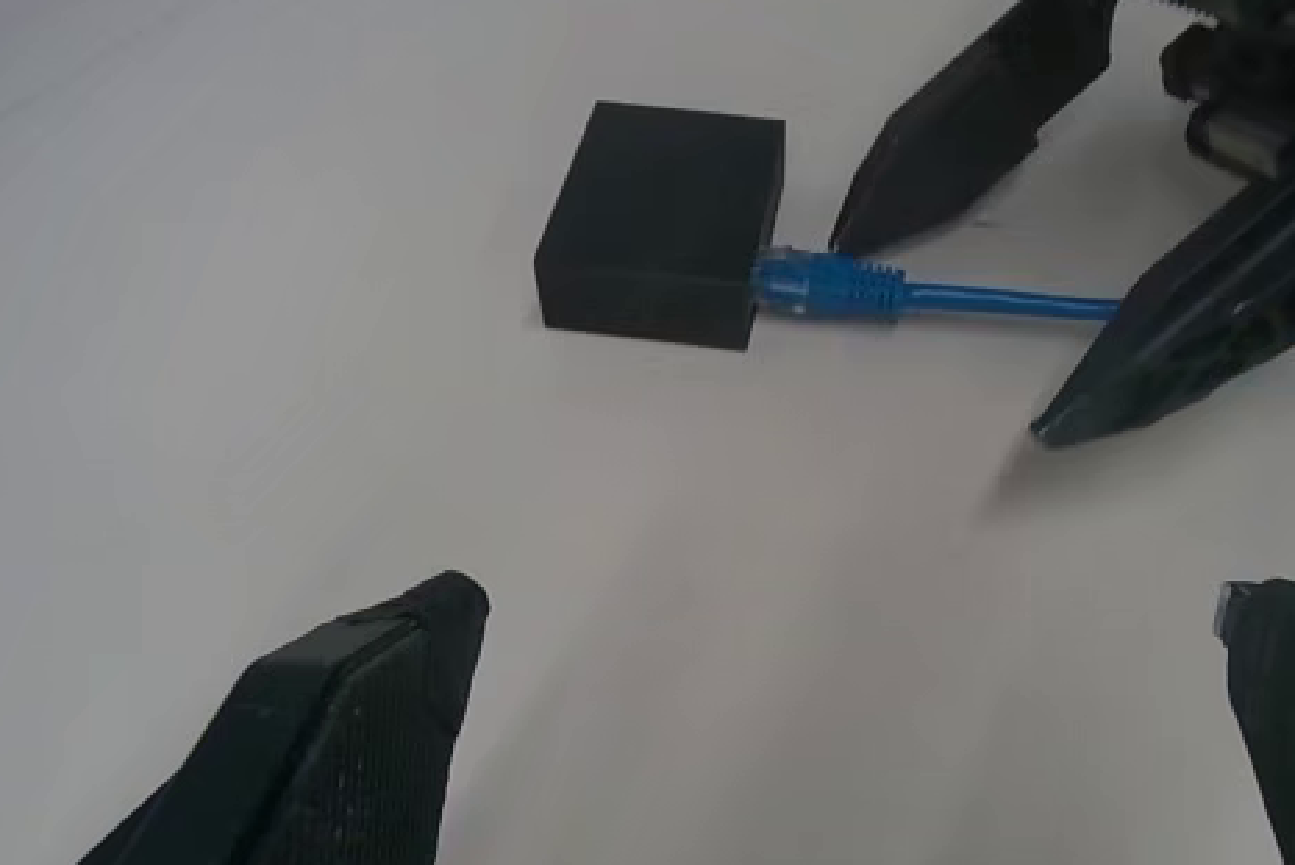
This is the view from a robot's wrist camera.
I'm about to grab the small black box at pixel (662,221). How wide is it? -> Side to side, the width of the small black box at pixel (662,221) is about 4.4 centimetres.
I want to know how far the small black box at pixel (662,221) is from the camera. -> The z-distance from the camera to the small black box at pixel (662,221) is 22.3 centimetres.
